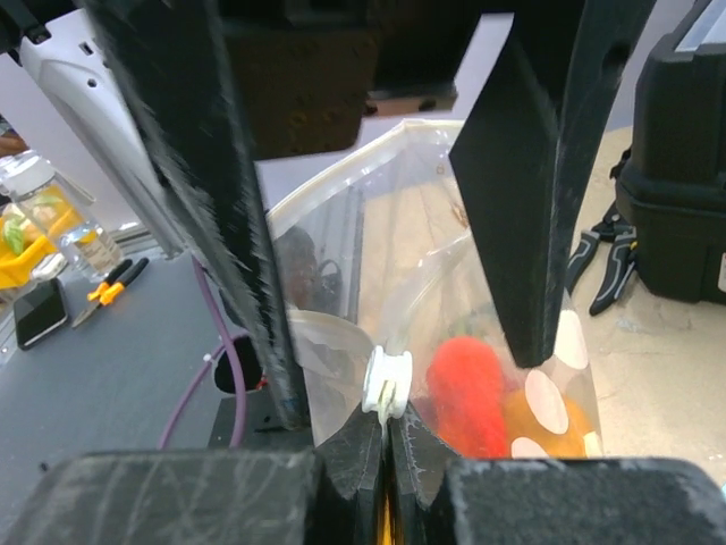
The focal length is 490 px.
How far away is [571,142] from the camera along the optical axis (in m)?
0.111

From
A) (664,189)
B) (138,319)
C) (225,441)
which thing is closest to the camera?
(664,189)

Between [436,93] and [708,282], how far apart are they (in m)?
0.343

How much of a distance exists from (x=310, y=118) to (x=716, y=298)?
39.4cm

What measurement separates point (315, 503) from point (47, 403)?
2.268ft

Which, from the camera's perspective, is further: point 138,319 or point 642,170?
point 138,319

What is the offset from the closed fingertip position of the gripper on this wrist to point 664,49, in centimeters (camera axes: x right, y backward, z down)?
(18.7, -15.9, -18.2)

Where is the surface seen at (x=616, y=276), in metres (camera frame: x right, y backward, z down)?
(0.230, -0.430, 0.004)

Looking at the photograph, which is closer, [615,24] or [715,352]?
[615,24]

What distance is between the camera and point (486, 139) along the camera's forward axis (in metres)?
0.137

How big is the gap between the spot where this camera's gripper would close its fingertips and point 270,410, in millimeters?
341

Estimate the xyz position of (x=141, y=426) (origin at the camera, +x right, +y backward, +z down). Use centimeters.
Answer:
(-22.5, -51.2, 15.7)

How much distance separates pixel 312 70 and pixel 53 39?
0.319 metres

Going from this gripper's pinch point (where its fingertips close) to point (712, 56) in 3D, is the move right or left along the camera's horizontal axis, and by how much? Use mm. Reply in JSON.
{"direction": "right", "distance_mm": 197}

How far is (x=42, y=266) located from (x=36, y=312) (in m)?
0.140

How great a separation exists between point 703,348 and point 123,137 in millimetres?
470

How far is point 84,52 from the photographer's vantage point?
1.172ft

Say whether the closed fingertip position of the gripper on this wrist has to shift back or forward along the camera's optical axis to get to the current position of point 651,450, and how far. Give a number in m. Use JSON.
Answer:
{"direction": "forward", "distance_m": 0.177}

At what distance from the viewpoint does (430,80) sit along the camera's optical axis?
0.145 m

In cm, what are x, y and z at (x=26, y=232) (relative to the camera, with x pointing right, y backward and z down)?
(-72.1, -109.7, -8.6)

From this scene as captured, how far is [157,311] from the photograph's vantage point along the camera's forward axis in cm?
66.9

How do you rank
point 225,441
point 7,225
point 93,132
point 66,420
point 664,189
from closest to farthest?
point 664,189
point 93,132
point 225,441
point 66,420
point 7,225

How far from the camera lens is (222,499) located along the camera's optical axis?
0.032m

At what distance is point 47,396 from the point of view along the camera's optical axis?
610mm

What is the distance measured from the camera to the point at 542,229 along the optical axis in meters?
0.119

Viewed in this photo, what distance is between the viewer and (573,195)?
11.7 centimetres

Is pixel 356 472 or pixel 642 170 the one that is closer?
pixel 356 472
